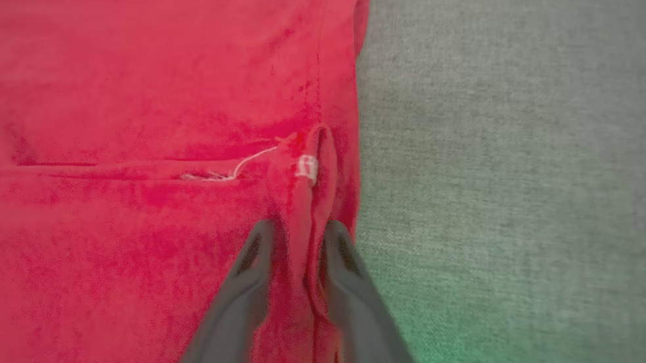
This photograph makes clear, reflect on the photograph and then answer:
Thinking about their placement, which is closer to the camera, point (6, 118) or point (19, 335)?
point (19, 335)

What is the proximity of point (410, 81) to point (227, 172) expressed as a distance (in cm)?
7.8

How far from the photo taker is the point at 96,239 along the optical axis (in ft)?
0.332

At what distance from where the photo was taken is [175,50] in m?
0.139

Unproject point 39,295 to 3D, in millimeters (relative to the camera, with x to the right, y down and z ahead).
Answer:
(-94, 38, 96)

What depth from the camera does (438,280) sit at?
0.103m

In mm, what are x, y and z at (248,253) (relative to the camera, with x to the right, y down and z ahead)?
(-20, 19, 83)

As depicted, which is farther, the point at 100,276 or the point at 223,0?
the point at 223,0

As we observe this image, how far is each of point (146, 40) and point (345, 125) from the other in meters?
0.101

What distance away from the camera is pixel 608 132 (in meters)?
0.118

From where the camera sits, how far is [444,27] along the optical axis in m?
0.142

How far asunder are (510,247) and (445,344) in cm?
3.6

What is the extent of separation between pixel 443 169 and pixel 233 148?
0.074 meters

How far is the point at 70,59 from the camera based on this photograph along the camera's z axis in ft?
0.464

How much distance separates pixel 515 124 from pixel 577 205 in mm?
33

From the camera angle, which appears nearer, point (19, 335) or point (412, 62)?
point (19, 335)

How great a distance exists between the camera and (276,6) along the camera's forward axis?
0.144m

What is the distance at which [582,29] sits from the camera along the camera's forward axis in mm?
137

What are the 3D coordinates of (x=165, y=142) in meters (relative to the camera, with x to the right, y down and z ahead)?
(-0.060, -0.015, 0.119)

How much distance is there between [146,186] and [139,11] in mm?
98

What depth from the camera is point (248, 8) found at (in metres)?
0.145
